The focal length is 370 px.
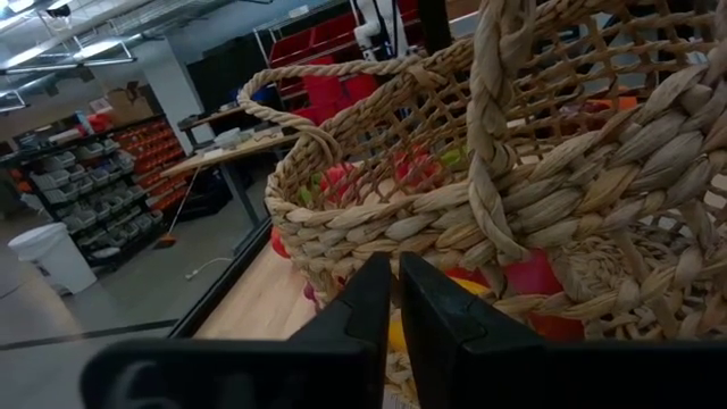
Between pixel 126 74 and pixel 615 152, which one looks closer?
pixel 615 152

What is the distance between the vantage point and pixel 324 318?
6.5 centimetres

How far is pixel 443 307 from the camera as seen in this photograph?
71mm

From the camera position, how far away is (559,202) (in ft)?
0.332

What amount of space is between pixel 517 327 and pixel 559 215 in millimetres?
51

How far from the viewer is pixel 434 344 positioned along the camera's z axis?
0.239 feet

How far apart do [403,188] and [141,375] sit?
10.53 inches

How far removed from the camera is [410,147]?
0.963 feet

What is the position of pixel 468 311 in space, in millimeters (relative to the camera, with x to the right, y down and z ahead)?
(19, 20, 69)

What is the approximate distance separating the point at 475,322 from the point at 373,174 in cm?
22.8

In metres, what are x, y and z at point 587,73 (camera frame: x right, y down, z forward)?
(0.157, -0.095, 0.259)

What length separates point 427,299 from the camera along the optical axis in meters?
0.076

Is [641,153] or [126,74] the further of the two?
[126,74]

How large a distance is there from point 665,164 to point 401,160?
207mm

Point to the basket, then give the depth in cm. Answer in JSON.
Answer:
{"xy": [454, 216], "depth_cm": 11.2}

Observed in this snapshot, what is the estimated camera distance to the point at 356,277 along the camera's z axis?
85 mm

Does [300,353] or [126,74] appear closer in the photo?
[300,353]

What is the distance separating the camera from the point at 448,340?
6.5cm
